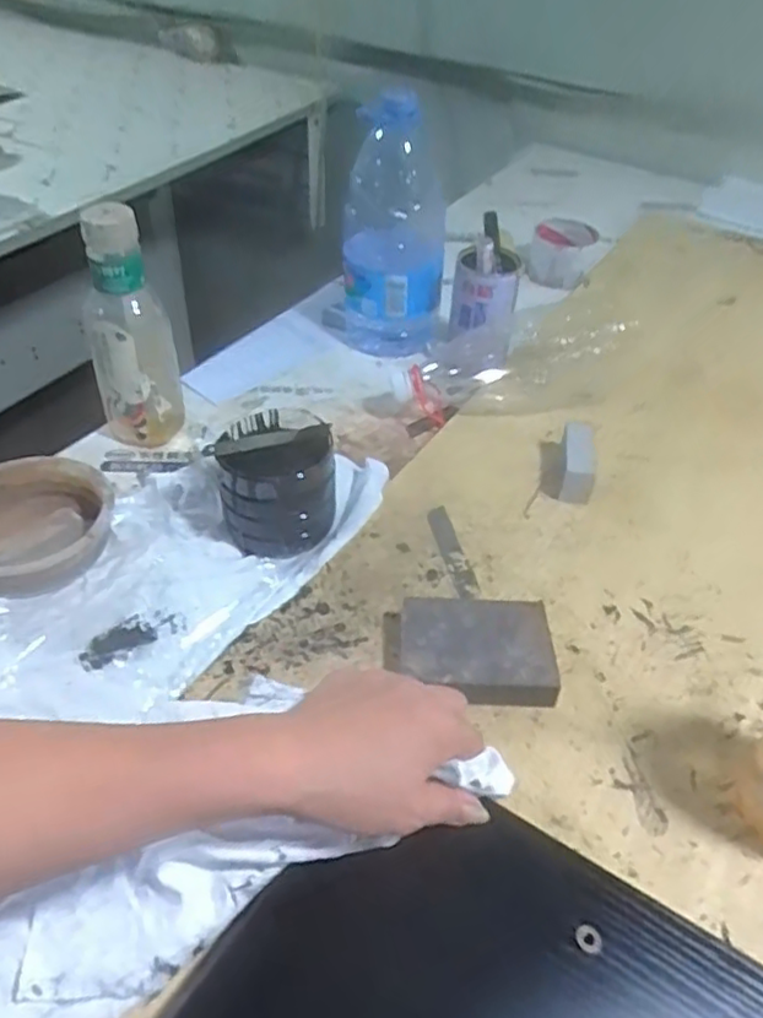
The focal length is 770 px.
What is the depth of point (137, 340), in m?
0.61
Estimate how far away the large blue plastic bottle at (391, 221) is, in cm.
77.2
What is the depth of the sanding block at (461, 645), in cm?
50.8
